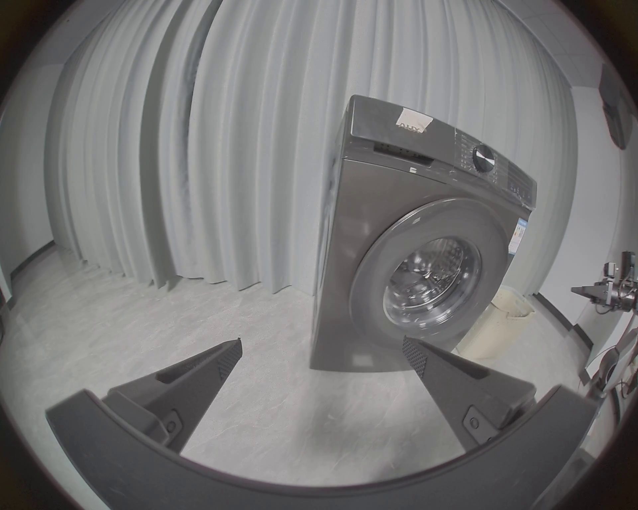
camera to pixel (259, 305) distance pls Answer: Relative to the camera, pixel (259, 305) sits at a depth of 890 millimetres.
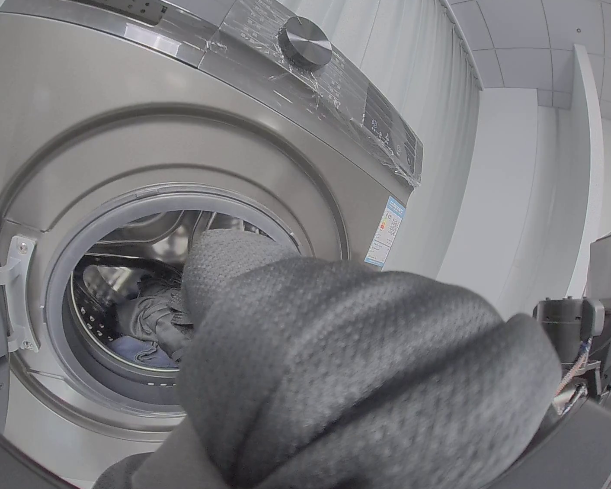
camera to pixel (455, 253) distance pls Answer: Relative to the camera, pixel (455, 253) sits at a depth of 2087 millimetres.
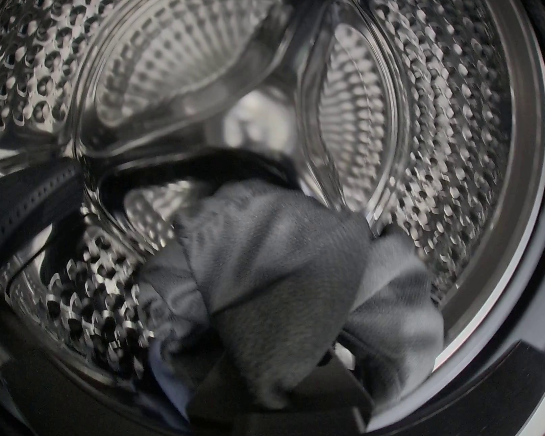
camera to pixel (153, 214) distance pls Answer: Relative to the camera, pixel (153, 214) sits at a depth of 211 millimetres.
